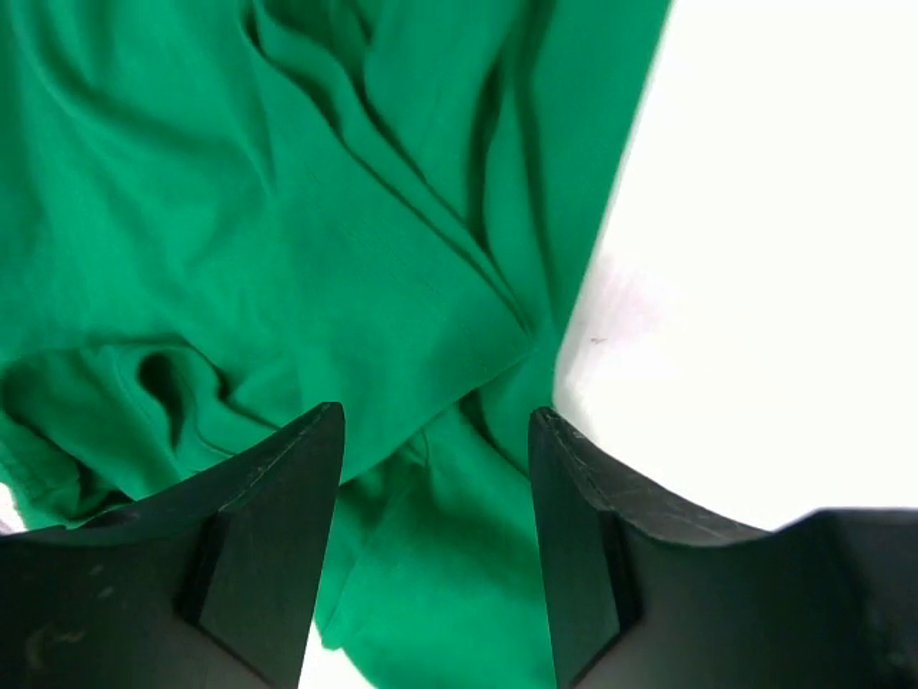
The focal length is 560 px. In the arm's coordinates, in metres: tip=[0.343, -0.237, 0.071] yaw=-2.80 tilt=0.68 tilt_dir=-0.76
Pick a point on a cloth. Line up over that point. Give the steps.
Cloth: pixel (278, 207)
Where the gripper would land: (482, 368)
Gap right in the picture ~ -0.076 m
Gap up in the picture ~ 0.052 m
Picture right, in the arm's axes = (cos(yaw), sin(yaw)) = (cos(-2.80), sin(-2.80)) = (-0.942, -0.335)
Picture up, in the arm's axes = (-sin(yaw), cos(yaw)) = (0.335, -0.942)
Move = gap right * picture right + gap up * picture up = -0.076 * (-0.942, -0.335) + 0.052 * (0.335, -0.942) = (0.089, -0.024) m
New position = tip + move = (0.343, -0.237) + (0.089, -0.024) = (0.432, -0.261) m
Distance to move = sqrt(0.089**2 + (-0.024)**2) = 0.092 m
Lined up before moving (within 0.02 m)? 0.092 >= 0.02, so no
